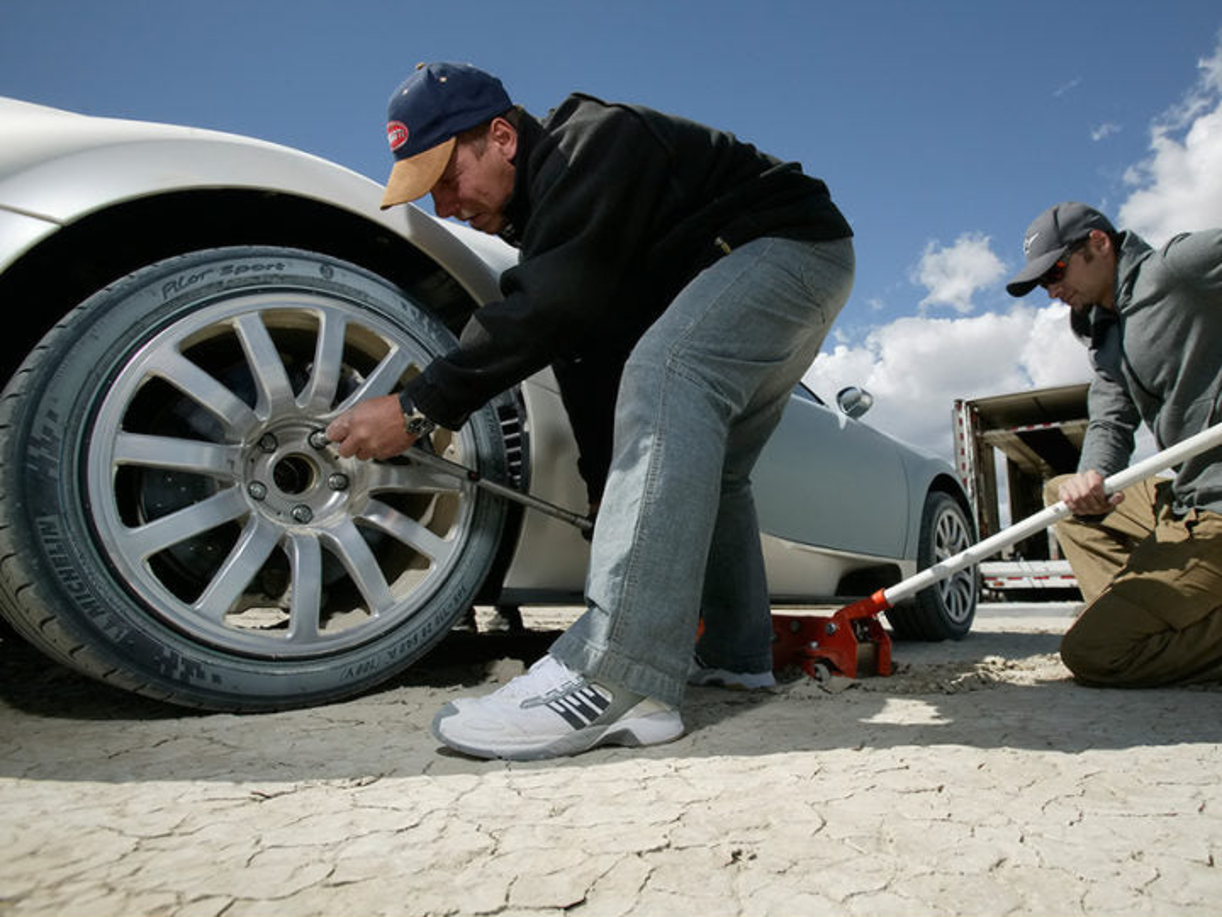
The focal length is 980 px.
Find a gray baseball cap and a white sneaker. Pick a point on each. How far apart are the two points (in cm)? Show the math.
Gray baseball cap: at (1054, 240), depth ≈ 214.5 cm
White sneaker: at (554, 717), depth ≈ 125.0 cm
Difference in the image plane ≈ 122.4 cm
Depth difference = 214.5 − 125.0 = 89.5 cm
Distance = √(difference in the image plane² + depth difference²) = √(122.4² + 89.5²) = 151.6 cm
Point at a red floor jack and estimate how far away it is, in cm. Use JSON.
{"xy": [859, 618], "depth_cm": 203.4}
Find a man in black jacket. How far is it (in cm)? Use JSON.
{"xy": [639, 374], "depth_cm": 138.9}
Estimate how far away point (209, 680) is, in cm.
131.9
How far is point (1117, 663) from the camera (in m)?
1.867
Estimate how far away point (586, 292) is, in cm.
139.2
